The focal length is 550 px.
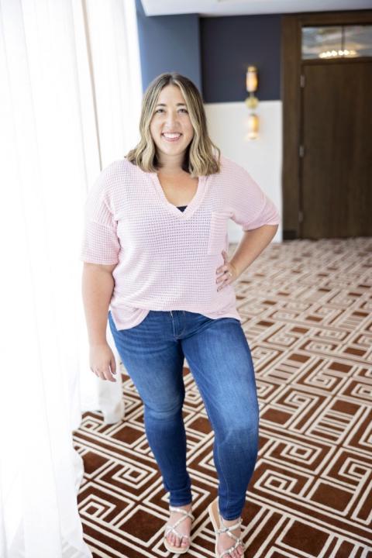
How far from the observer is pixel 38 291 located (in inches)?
67.9

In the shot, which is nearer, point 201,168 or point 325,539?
point 201,168

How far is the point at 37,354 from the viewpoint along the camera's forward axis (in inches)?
63.0

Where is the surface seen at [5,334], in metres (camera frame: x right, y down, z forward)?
(-0.52, 0.16, 1.58)

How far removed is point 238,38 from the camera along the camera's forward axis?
20.7 feet

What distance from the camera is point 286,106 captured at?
253 inches

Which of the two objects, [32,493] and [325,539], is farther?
[325,539]

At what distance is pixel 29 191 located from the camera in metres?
1.64

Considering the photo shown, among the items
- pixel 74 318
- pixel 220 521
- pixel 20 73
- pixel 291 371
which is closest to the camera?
pixel 20 73

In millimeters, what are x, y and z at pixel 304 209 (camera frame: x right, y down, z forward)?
(1468, -862, 6781)

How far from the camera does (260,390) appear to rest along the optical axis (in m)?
3.07

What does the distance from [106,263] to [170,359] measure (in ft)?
1.18

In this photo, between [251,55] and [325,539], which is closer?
[325,539]

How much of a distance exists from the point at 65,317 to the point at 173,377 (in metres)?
0.96

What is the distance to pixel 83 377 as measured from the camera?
2820mm

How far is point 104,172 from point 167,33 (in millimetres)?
5138

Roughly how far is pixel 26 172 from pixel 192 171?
0.50 m

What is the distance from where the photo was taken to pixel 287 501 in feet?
7.09

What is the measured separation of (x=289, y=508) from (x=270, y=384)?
1060mm

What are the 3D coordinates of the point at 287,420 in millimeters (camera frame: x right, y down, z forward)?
(514, 713, 2752)

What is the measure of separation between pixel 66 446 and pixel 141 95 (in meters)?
2.93

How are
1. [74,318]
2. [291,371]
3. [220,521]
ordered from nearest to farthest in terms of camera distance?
[220,521] < [74,318] < [291,371]

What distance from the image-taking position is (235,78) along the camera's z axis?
21.1 feet
